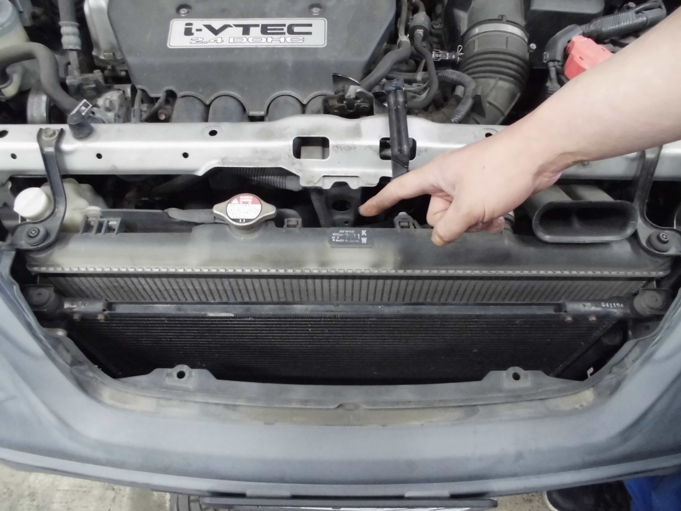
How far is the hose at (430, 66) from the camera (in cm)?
73.0
